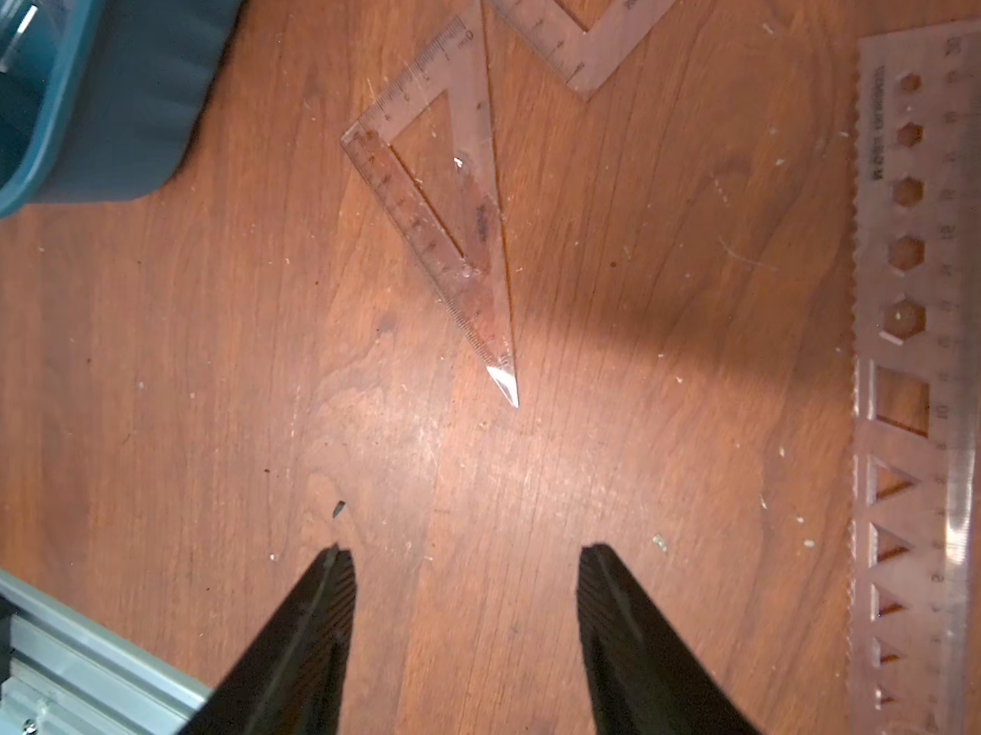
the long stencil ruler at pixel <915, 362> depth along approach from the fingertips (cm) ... 6.0
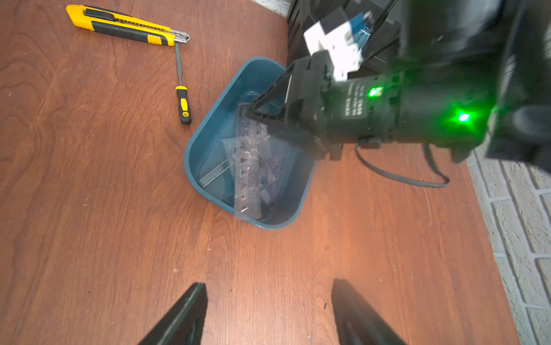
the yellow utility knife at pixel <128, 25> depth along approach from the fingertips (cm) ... 30.5
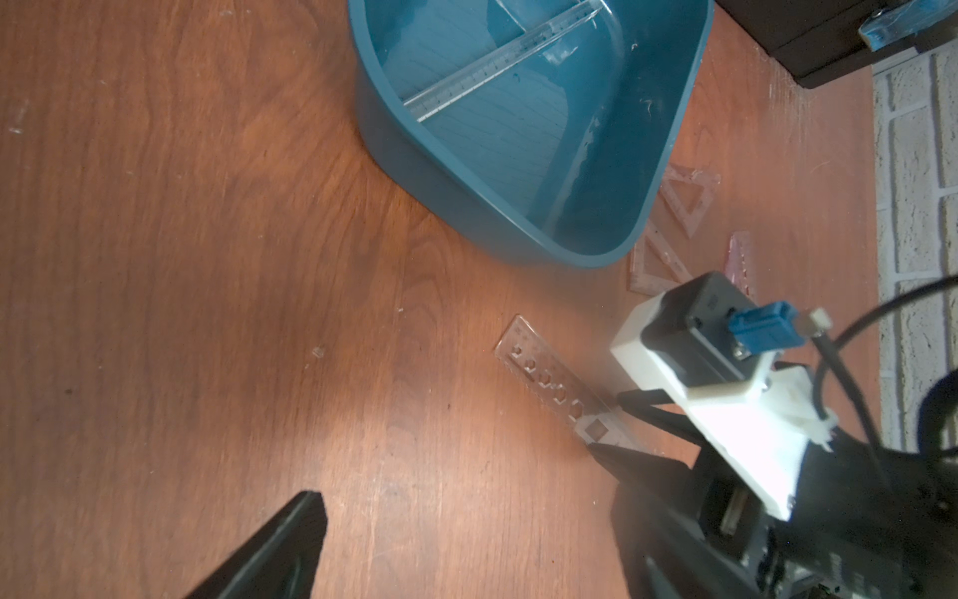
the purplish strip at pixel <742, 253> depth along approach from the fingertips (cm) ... 26.6
